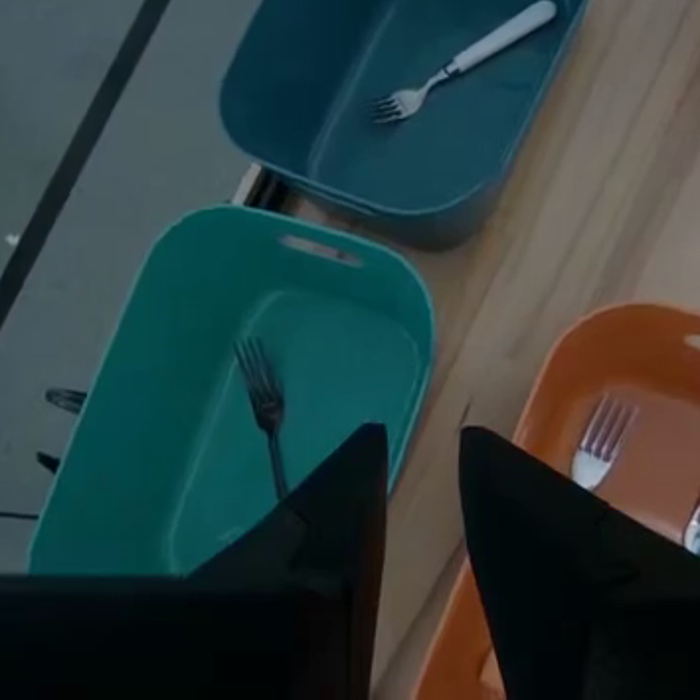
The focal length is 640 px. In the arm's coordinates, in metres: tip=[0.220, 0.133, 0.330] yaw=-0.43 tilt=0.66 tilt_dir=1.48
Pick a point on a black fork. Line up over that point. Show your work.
Black fork: pixel (263, 402)
Spot straight below the gripper: (519, 509)
Gap right in the picture ≈ -0.181 m
Gap up in the picture ≈ 0.078 m
Picture right, in the arm's axes = (cos(yaw), sin(yaw)) = (cos(-0.43), sin(-0.43)) = (0.909, -0.417)
Picture up, in the arm's axes = (-sin(yaw), cos(yaw)) = (0.417, 0.909)
Move = gap right × picture right + gap up × picture up = -0.181 × (0.909, -0.417) + 0.078 × (0.417, 0.909) = (-0.132, 0.146) m
New position = tip + move = (0.220, 0.133) + (-0.132, 0.146) = (0.088, 0.279) m
Length of the move = √((-0.132)² + 0.146²) = 0.197 m
Lined up to begin with (within 0.02 m)? 0.197 ≥ 0.02, so no
